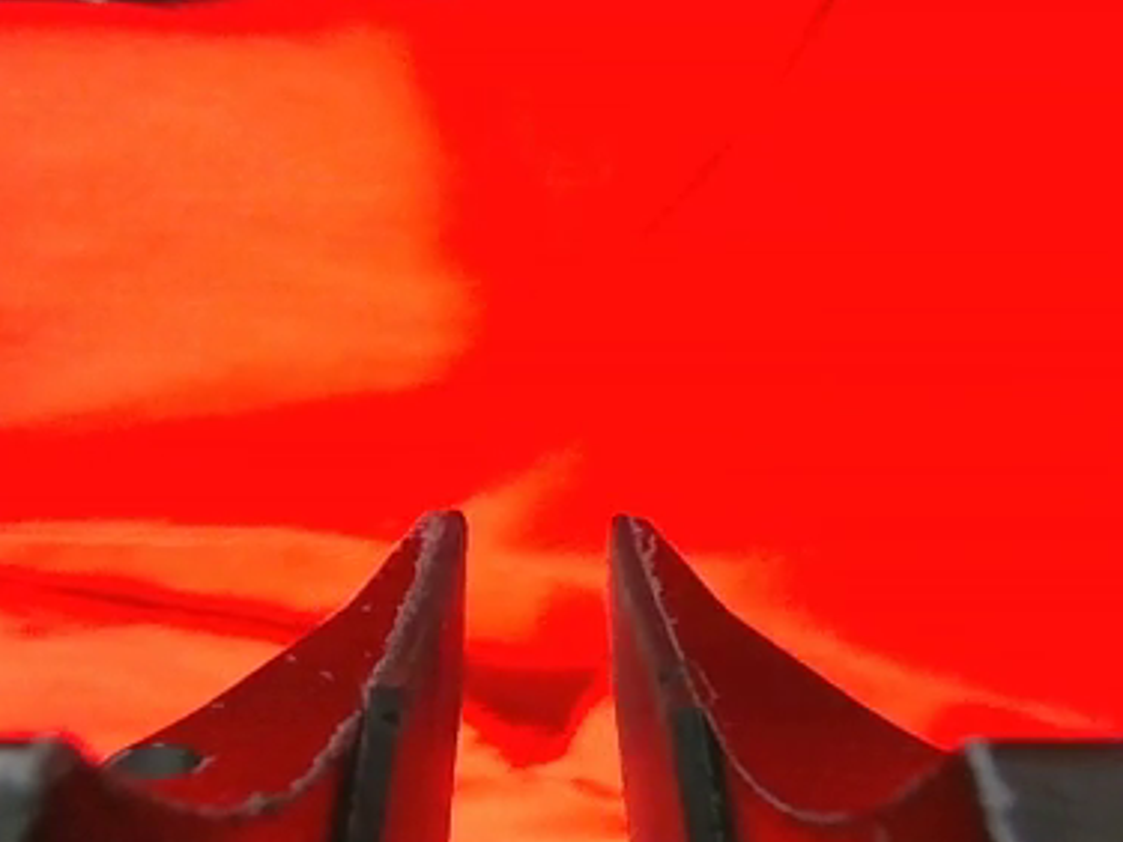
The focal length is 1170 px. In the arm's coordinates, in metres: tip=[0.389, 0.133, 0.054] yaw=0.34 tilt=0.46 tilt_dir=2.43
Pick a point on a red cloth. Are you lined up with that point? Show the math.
Red cloth: pixel (975, 237)
Where the gripper would land: (587, 415)
Error right in the image ≈ 0.051 m
Error up in the image ≈ 0.034 m
Image right, in the arm's axes = (cos(yaw), sin(yaw)) = (cos(0.34), sin(0.34)) = (0.943, 0.333)
Image up, in the arm's axes = (-sin(yaw), cos(yaw)) = (-0.333, 0.943)
Move = error right · image right + error up · image up = 0.051 · (0.943, 0.333) + 0.034 · (-0.333, 0.943) = (0.037, 0.049) m
Goal = tip + move = (0.389, 0.133) + (0.037, 0.049) = (0.426, 0.182) m
Distance to move = √(0.037² + 0.049²) = 0.061 m
Lined up (within 0.02 m)? 0.061 ≥ 0.02, so no
